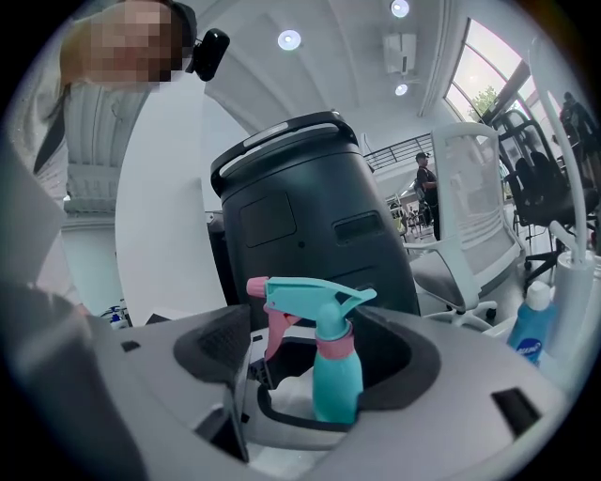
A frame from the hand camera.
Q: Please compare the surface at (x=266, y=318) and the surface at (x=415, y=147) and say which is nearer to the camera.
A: The surface at (x=266, y=318).
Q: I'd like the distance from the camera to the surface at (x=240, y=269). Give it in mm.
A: About 406 millimeters.
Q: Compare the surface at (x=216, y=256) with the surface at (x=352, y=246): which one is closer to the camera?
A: The surface at (x=352, y=246).
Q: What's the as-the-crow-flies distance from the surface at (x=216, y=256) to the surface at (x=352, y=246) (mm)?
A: About 635 millimeters.
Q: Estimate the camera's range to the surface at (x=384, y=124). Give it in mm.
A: About 3928 millimeters.
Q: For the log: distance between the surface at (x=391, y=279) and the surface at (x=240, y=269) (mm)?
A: About 420 millimeters.
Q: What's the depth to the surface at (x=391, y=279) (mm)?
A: About 318 millimeters.
